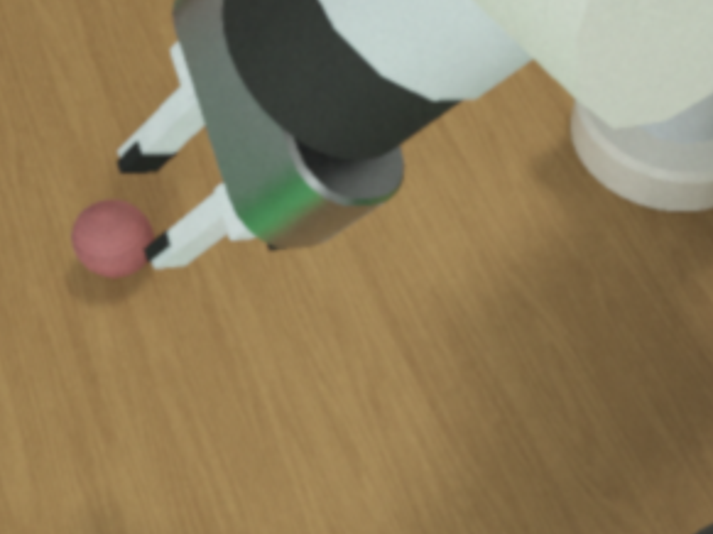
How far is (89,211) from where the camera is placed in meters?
0.609

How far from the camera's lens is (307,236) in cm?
35.5

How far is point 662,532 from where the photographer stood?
1.717 ft

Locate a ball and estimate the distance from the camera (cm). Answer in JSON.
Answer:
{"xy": [111, 238], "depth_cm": 60.1}

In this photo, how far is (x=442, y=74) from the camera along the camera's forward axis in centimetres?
28.8

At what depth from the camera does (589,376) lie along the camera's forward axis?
0.578m

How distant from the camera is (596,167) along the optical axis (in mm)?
646

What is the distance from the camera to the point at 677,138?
2.044 feet

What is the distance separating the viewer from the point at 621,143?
2.058 feet
